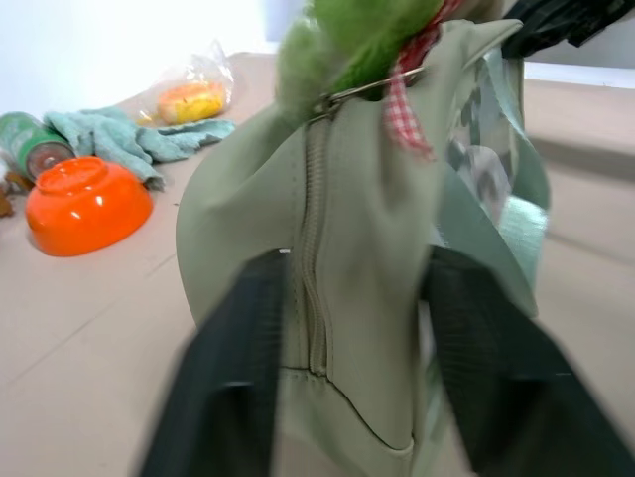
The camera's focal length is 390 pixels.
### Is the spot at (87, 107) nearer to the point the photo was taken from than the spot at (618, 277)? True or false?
False.

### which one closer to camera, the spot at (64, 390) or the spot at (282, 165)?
The spot at (282, 165).

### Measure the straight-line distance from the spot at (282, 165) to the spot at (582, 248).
25.8 centimeters.

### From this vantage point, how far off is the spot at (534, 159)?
23.2 centimeters.

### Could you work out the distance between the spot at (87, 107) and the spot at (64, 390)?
51.8 centimeters.

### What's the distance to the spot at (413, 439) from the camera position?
11.4 centimeters.

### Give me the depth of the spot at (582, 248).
27.6 centimeters.

